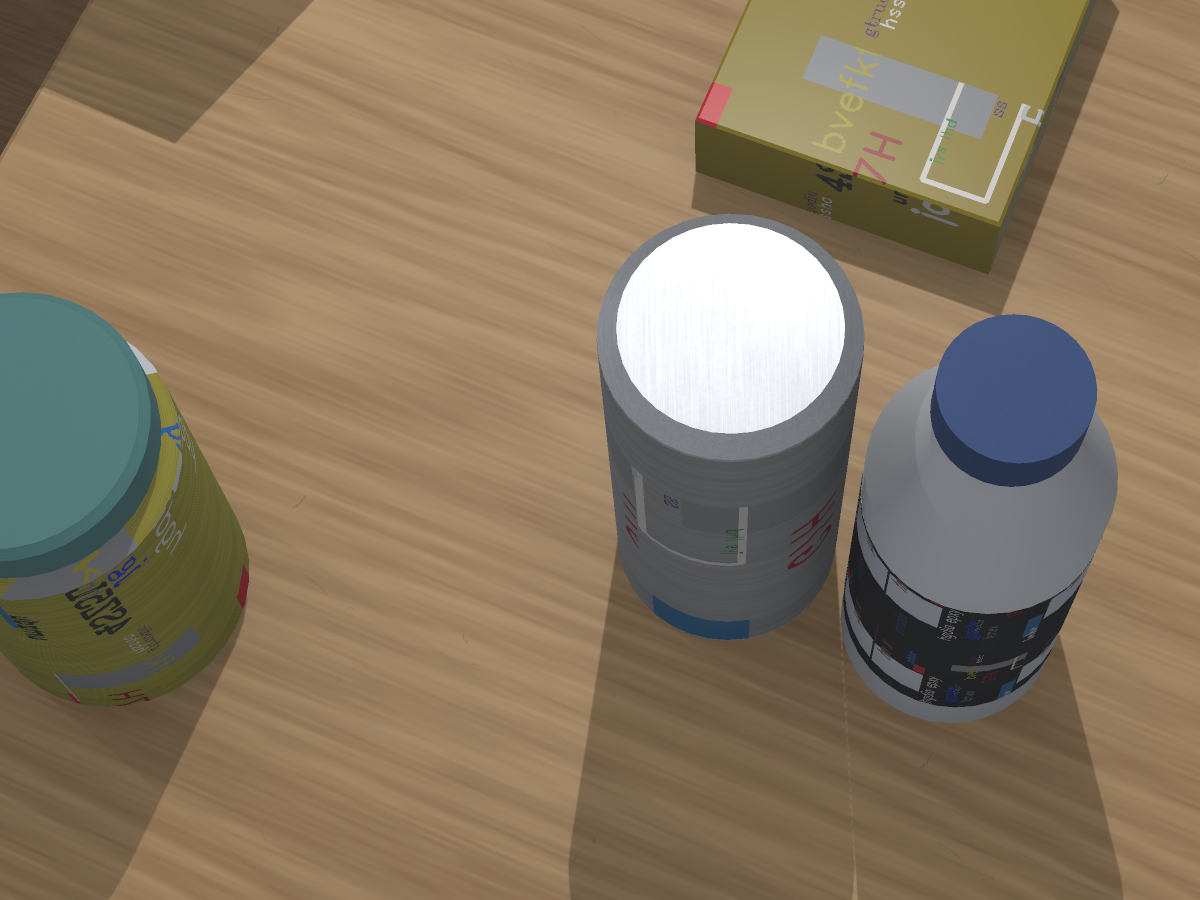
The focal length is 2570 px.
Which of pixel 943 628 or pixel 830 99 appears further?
pixel 830 99

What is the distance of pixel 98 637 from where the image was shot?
0.566 metres

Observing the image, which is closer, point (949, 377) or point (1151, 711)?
point (949, 377)

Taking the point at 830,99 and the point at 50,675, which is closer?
the point at 50,675

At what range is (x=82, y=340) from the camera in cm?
53.3

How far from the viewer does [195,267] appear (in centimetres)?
66.3

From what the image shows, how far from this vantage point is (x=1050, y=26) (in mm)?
644

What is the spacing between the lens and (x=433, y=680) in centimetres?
62.2

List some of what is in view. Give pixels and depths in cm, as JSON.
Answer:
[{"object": "can", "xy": [729, 420], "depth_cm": 49.9}]

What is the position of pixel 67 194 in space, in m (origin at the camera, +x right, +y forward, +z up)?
(-0.139, 0.672, 0.067)

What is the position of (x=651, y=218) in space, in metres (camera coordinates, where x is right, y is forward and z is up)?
(0.013, 0.662, 0.060)

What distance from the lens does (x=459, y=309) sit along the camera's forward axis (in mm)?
656

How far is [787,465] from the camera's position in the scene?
51.0 centimetres

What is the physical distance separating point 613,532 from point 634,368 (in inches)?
5.31

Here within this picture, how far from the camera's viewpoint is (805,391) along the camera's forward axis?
1.641 feet

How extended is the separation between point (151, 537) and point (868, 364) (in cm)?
19.7

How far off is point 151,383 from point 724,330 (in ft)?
0.419

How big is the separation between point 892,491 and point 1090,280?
161mm
